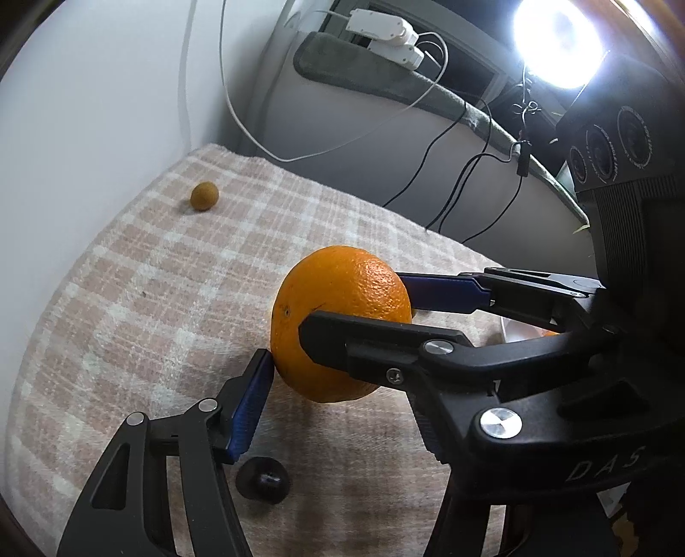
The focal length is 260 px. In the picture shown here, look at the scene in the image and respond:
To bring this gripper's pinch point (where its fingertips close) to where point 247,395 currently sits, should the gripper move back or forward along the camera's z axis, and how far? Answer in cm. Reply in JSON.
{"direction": "back", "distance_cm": 5.0}

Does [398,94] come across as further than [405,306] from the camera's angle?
Yes

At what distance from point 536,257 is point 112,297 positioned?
30.37 inches

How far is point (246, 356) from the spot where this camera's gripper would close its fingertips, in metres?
0.055

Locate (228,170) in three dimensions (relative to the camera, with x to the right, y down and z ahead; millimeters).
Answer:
(-122, -128, 256)

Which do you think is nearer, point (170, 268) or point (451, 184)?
point (170, 268)

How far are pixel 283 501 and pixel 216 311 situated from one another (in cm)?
11.8

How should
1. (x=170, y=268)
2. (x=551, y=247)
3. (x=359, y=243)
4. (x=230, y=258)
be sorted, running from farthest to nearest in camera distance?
(x=551, y=247)
(x=359, y=243)
(x=230, y=258)
(x=170, y=268)

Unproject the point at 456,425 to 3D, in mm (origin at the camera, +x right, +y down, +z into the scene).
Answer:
(21, 25, 39)

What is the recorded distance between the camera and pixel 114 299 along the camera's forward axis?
123 mm

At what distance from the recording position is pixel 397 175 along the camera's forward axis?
434mm

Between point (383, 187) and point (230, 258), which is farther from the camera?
point (383, 187)

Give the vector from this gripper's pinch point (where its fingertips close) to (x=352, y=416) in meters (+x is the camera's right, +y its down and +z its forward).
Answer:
(0.009, 0.043, 0.013)

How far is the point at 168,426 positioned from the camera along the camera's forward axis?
0.062 m

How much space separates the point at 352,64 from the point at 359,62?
1.3cm

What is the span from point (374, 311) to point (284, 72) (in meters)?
0.430

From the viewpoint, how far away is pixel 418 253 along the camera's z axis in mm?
296

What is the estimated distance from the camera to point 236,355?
140 millimetres

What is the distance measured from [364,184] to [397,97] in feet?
0.562

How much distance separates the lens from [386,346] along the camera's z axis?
0.070 meters

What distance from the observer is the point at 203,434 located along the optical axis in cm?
5.8

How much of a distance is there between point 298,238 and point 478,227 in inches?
17.25

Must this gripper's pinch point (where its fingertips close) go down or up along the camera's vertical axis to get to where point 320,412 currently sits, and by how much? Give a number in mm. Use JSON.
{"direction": "down", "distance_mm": 38}

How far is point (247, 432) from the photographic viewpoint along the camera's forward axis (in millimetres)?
74

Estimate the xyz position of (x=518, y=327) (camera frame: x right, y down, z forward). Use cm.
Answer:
(22.0, 5.2, 26.3)

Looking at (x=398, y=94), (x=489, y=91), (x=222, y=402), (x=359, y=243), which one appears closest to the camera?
(x=222, y=402)

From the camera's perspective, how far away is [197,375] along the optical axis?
0.123m
